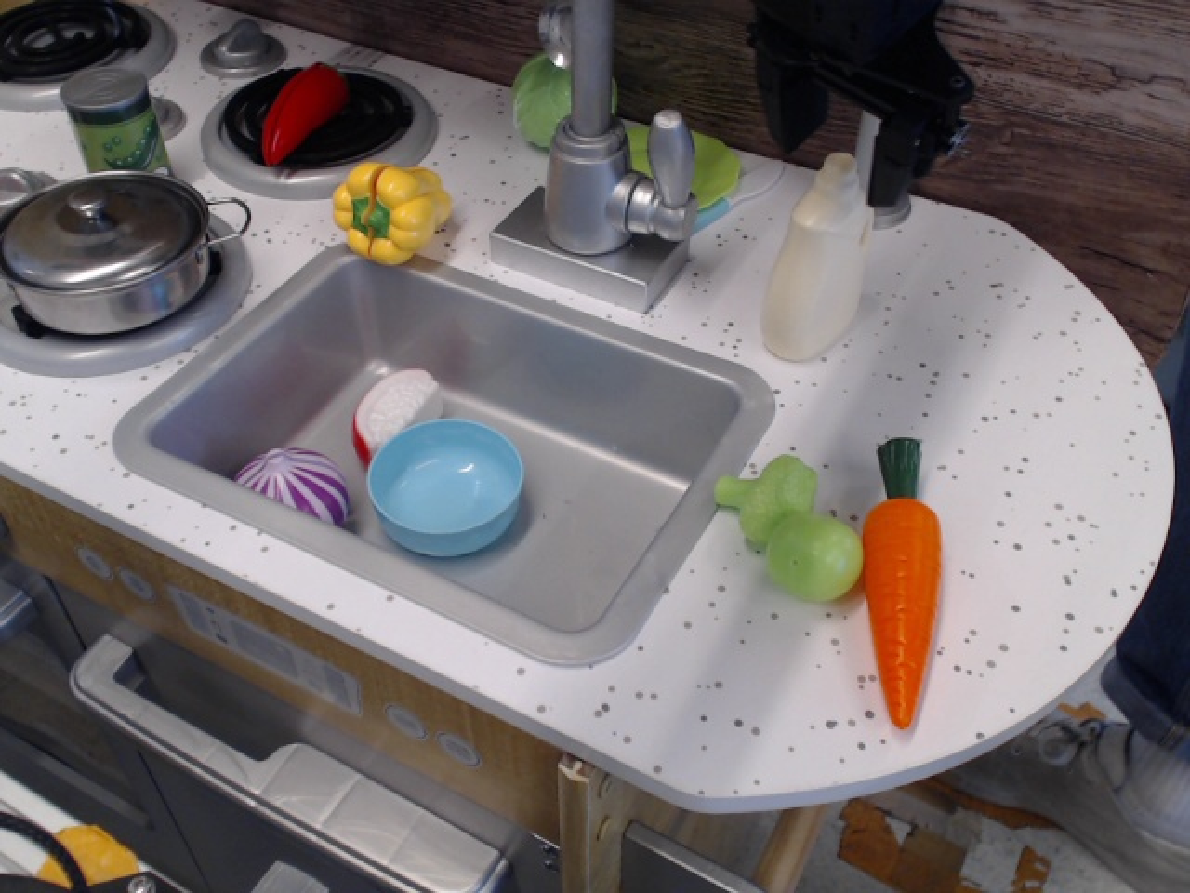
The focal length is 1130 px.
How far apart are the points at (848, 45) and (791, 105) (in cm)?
6.0
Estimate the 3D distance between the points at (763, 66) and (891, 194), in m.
0.07
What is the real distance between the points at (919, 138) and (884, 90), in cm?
2.5
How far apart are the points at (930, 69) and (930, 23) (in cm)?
2.4
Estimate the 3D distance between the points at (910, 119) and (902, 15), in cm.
3.7
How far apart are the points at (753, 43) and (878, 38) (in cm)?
7.1
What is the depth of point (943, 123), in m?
0.41
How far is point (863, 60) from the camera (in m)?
0.41
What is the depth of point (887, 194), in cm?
45.1
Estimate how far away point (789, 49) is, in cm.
44.7
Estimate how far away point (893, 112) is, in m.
0.42
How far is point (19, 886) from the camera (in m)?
0.26
